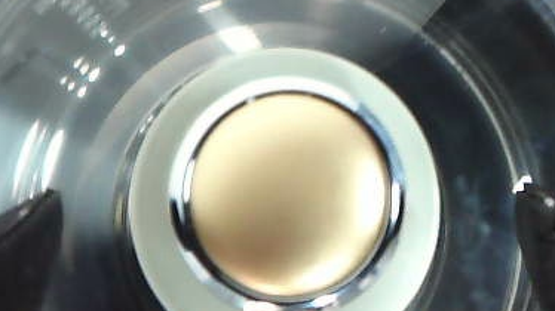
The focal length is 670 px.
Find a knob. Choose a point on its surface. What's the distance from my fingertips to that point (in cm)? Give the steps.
Where the fingertips would meet: at (289, 207), depth ≈ 13.3 cm
Knob: at (287, 193), depth ≈ 14.1 cm
Ahead = object depth - fingertip depth = 14.1 - 13.3 = 0.8 cm
Right of the fingertips ≈ -0.1 cm
Down from the fingertips ≈ -0.1 cm
Total distance = √(ahead² + right² + down²) = √(0.8² + (-0.1)² + (-0.1)²) = 0.8 cm
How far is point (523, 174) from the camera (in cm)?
23.6
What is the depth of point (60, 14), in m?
0.212
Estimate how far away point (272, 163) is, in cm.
14.2
